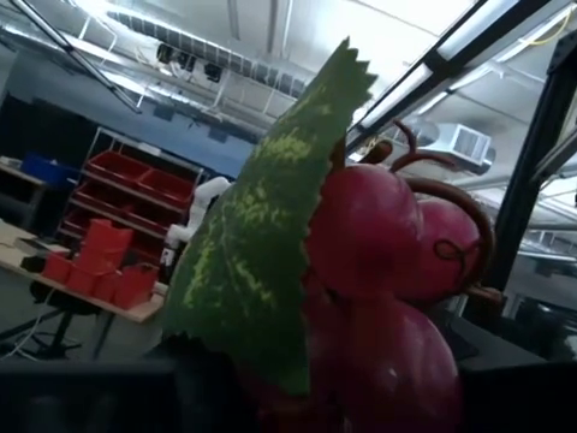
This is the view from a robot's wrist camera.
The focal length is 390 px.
Of the green leaf seen at 268,229 and point 164,53, which lies nearer to the camera?
(A) point 164,53
(B) the green leaf seen at 268,229
Answer: (B) the green leaf seen at 268,229
Work out how far the grapes seen at 387,277 is from the camera's viewpoint.
(A) 13 cm
(B) 8 cm
Answer: (B) 8 cm
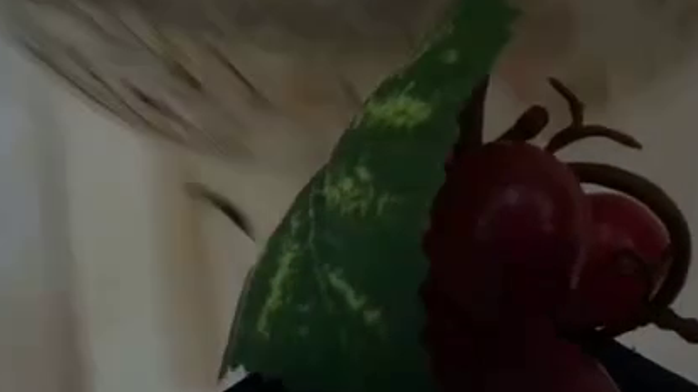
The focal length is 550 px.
Of the green leaf seen at 355,257 and point 627,146, which lies nearer to the camera?
(A) the green leaf seen at 355,257
(B) point 627,146
Answer: (A) the green leaf seen at 355,257
Work out how far point 229,63 is from the camera's viewpoint.
(A) 20 cm
(B) 10 cm
Answer: (A) 20 cm
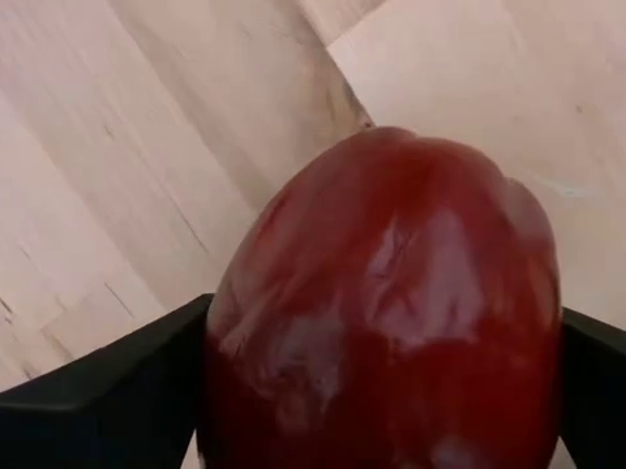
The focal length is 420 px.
Of point 89,177 and point 429,98, which lies nearer to the camera?
(A) point 89,177
(B) point 429,98
Answer: (B) point 429,98
Work out how far the glossy red pepper seen at 390,300 is from the camera's viewpoint.
(A) 12 cm
(B) 6 cm
(C) 24 cm
Answer: (B) 6 cm
